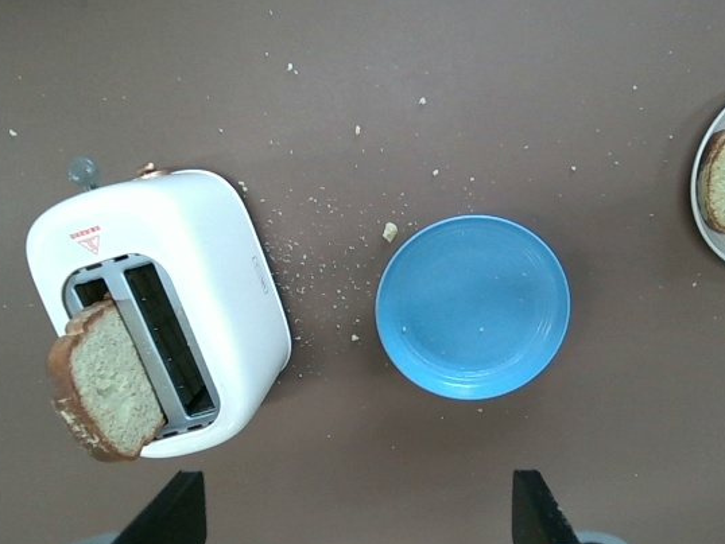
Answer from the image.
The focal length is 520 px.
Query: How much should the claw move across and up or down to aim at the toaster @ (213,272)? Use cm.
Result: 13.0cm to the left and 5.0cm up in the gripper frame.
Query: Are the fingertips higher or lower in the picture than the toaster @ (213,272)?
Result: The fingertips are lower in the picture.
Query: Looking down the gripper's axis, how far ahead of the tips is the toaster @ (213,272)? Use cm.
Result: 24.6cm more.
